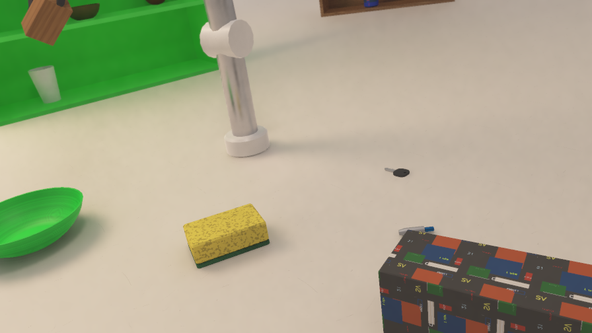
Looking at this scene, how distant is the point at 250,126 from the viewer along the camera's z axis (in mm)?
829

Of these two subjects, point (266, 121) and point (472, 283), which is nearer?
point (472, 283)

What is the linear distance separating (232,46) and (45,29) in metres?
0.280

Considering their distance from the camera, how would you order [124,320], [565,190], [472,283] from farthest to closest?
1. [565,190]
2. [124,320]
3. [472,283]

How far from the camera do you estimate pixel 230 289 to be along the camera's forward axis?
0.503 metres

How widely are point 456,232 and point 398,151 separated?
0.248 m

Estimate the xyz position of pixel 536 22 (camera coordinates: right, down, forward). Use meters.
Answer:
(0.785, -0.470, 1.543)

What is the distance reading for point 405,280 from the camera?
370 millimetres

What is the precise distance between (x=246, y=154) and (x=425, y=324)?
0.509 meters

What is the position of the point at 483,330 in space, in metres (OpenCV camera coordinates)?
(0.139, 0.121, 0.350)

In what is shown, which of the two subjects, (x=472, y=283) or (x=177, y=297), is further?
(x=177, y=297)

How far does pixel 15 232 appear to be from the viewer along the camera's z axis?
2.249 feet

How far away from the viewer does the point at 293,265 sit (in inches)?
20.64

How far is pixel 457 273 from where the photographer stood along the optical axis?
36.5 centimetres

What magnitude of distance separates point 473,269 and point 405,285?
0.176ft

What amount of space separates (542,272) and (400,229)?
0.666 ft

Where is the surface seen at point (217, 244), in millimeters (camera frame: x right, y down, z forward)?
(-90, 90, 542)

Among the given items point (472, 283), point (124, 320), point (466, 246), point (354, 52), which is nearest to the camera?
point (472, 283)

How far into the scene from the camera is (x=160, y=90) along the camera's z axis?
1.410 m

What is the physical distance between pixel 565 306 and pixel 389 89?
32.09 inches

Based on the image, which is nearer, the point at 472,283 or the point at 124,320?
the point at 472,283

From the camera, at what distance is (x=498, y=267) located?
1.194ft

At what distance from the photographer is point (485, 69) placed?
3.685 feet
